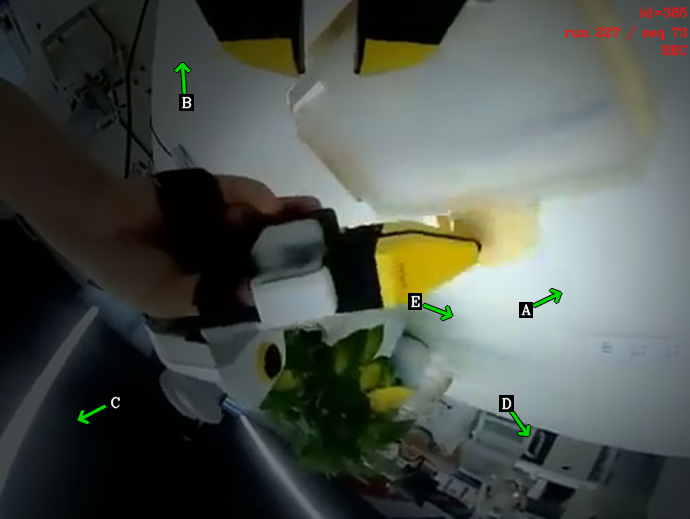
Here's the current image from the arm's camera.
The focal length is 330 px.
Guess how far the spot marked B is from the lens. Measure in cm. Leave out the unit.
34
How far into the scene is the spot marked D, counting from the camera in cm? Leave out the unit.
208
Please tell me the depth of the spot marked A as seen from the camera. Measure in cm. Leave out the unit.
27
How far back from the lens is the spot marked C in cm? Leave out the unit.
233
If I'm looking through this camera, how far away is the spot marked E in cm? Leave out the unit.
47
